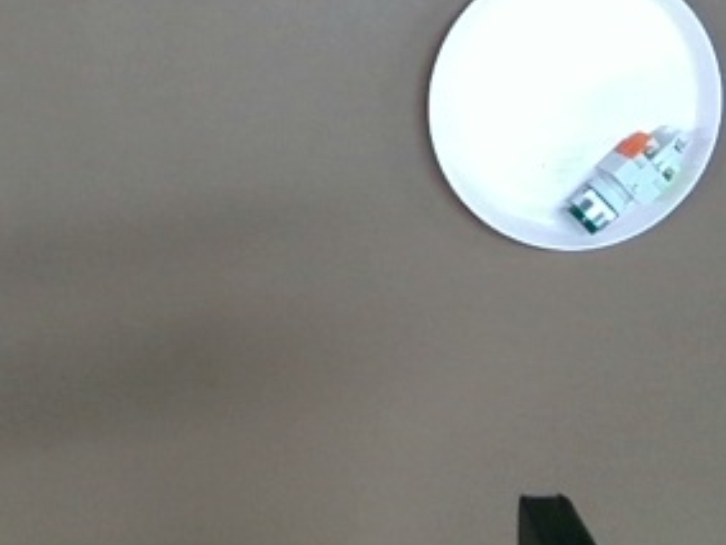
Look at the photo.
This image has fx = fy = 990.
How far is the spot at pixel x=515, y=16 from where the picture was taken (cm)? 61.8
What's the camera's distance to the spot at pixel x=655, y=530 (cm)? 71.3
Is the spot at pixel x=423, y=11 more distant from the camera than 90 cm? no
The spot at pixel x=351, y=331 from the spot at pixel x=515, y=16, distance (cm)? 23.0
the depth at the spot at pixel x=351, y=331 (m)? 0.666
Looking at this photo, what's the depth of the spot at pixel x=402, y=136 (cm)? 63.8
